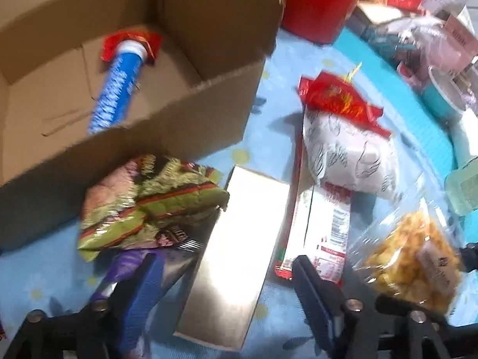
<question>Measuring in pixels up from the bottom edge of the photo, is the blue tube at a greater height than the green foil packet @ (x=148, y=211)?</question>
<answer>Yes</answer>
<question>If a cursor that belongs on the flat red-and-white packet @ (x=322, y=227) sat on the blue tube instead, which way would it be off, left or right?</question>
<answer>Left</answer>
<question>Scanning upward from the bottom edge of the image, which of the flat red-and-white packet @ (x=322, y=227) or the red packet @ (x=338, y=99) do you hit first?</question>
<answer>The flat red-and-white packet</answer>
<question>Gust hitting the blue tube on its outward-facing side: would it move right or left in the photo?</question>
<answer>Right</answer>
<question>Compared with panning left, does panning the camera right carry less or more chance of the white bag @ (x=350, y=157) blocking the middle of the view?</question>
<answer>More</answer>
